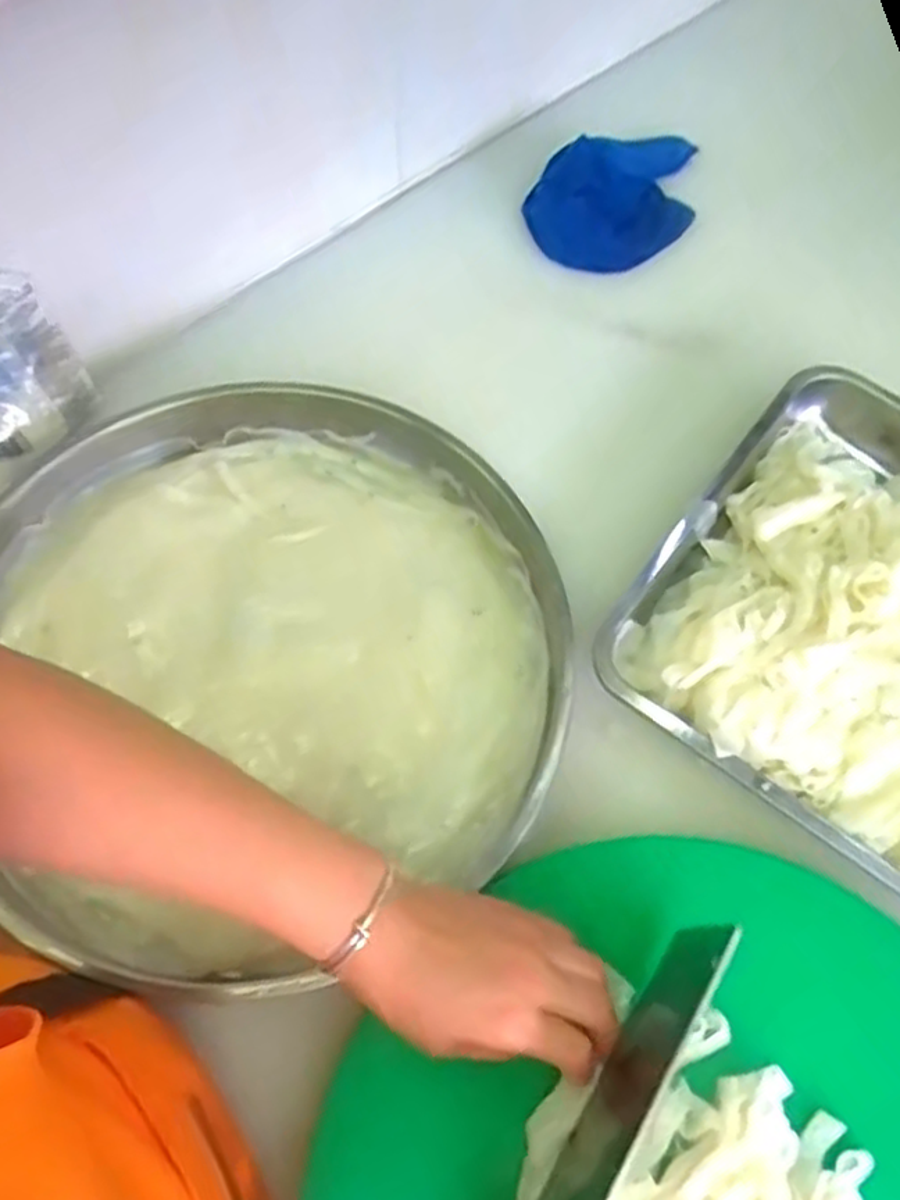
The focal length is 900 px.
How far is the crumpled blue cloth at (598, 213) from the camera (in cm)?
85.8
